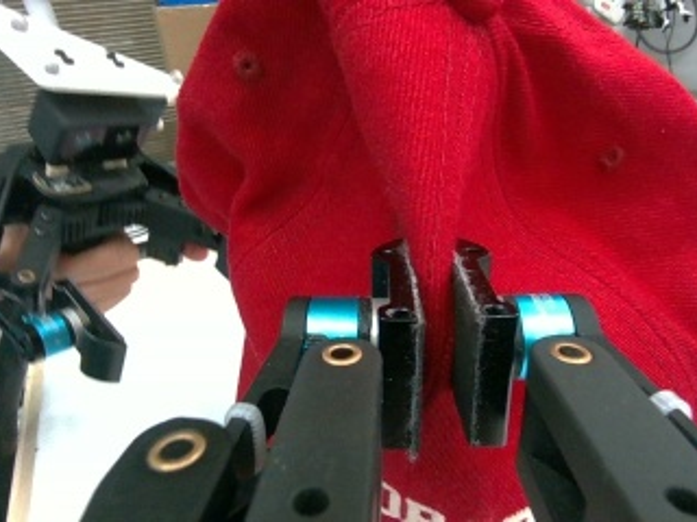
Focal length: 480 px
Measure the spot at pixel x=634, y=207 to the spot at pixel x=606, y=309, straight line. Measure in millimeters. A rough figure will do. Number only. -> 27
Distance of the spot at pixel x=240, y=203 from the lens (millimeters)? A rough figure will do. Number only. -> 129
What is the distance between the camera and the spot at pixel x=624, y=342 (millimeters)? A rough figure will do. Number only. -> 102
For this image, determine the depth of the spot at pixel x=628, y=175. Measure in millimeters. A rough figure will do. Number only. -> 110
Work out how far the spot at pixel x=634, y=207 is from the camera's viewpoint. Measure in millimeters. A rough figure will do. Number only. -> 112
